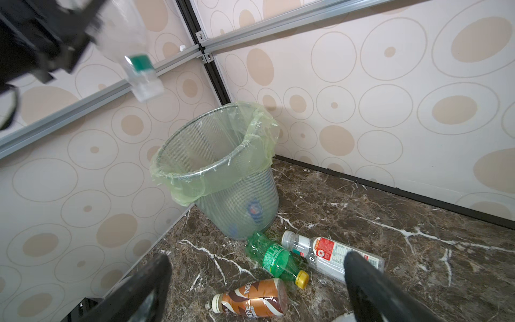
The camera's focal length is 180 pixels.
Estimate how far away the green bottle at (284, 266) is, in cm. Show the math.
True span ≈ 15.8 cm
Edge pixels: (249, 237), (306, 285)
Span in pixels = √((306 - 249)² + (285 - 237)²) = 75 px
Depth = focal length · true span / span in pixels = 180 · 15.8 / 75 = 37.9 cm
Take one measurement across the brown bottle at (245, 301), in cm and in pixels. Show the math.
True span ≈ 16.8 cm
Edge pixels: (212, 307), (287, 295)
Span in pixels = √((287 - 212)² + (307 - 295)²) = 76 px
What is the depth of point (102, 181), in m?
0.521
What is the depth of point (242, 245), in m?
0.510
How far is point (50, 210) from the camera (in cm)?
45.5
